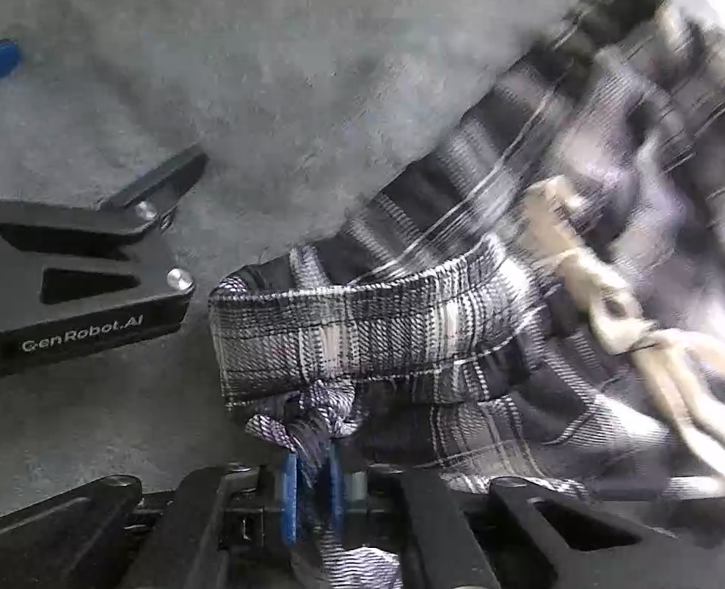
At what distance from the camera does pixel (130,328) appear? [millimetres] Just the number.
143
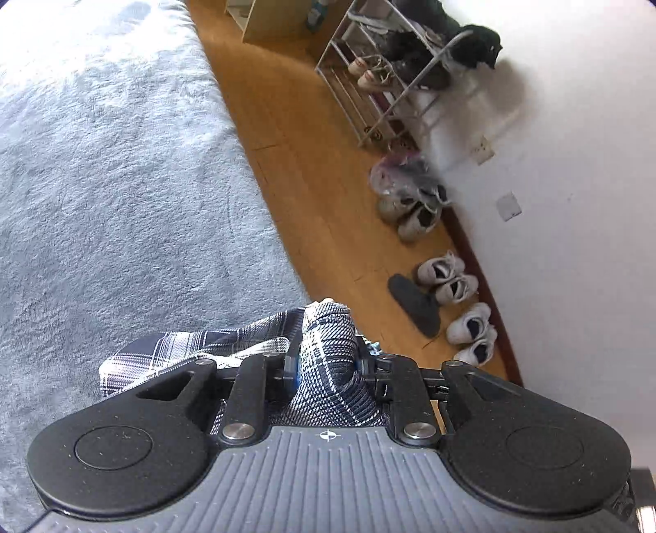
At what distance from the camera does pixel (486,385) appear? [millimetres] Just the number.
79
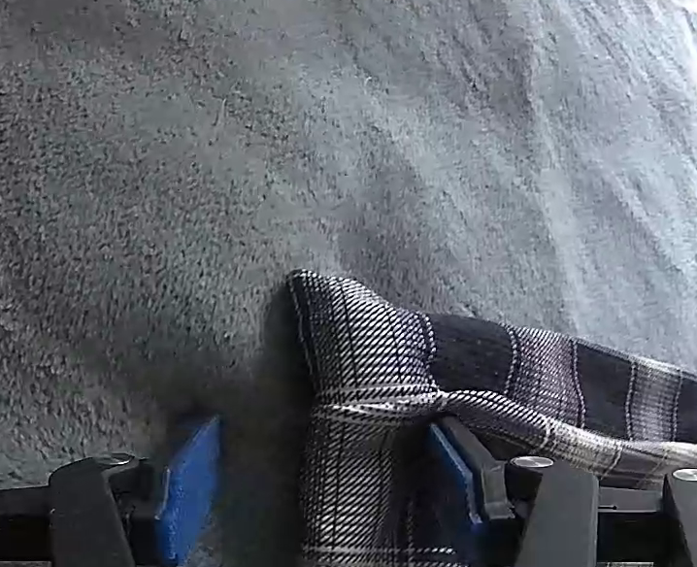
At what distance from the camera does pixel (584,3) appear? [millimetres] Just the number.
296
